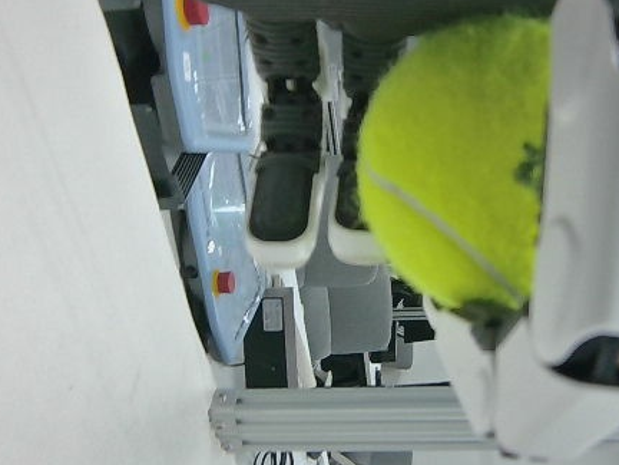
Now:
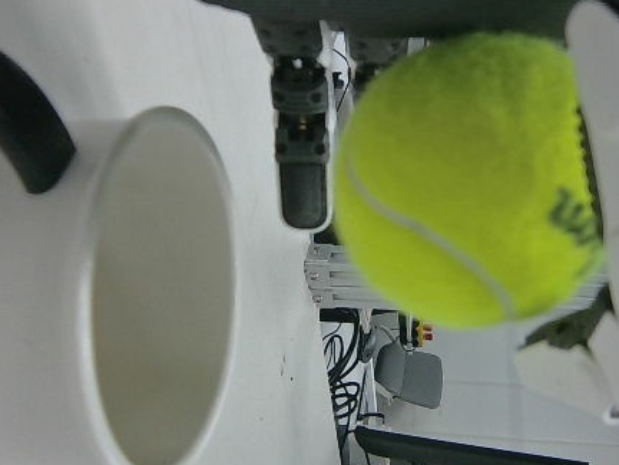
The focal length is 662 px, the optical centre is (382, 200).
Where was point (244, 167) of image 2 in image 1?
[119, 347]
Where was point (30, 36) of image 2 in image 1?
out of view
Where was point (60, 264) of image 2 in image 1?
out of view
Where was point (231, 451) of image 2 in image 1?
out of view
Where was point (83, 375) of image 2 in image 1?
out of view
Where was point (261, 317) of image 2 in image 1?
out of view
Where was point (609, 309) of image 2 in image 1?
on the gripper
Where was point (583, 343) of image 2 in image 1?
on the gripper
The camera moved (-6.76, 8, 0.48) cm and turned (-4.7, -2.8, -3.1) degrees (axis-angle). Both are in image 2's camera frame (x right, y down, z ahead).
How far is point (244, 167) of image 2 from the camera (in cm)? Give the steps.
Match in image 1: (119, 347)
Lens distortion: small
Without the rotation = (119, 347) rotated by (4.7, 2.8, 3.1) degrees = (153, 276)
Disparity in y = 276 - 167 = 109 px
Pixels from centre = 276 - 200 = 76 px
Depth = (focal length * move down - pixels from centre * move ahead) / disparity = (662 * 8 - 76 * 0.48) / 109 = (5296 - 36.48) / 109 = 5259.52 / 109 = 48.3 cm
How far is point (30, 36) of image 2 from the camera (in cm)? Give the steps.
Match in image 1: out of view, so can't triangulate
Depth by eye ~ 24.5 cm
